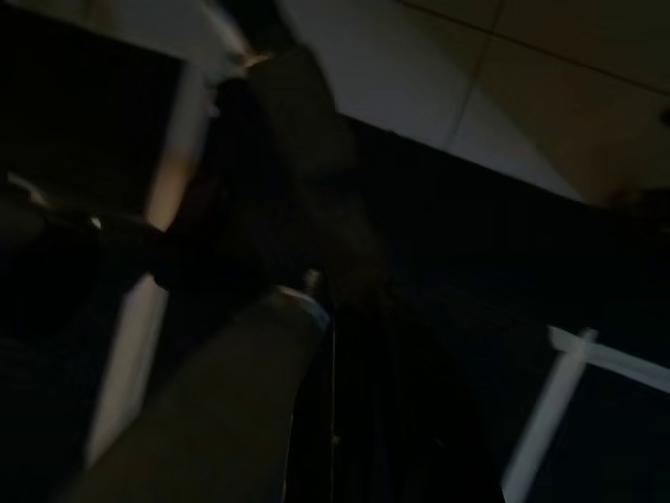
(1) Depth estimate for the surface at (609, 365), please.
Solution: 0.592 m
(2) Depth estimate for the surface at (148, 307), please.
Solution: 0.637 m
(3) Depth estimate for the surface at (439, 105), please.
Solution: 0.634 m
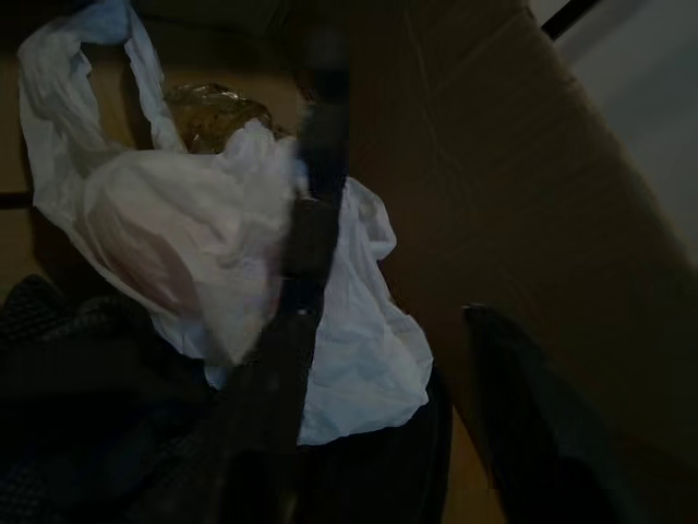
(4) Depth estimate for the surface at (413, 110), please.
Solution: 0.262 m
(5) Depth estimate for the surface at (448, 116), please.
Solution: 0.249 m
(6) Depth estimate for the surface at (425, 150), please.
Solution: 0.262 m
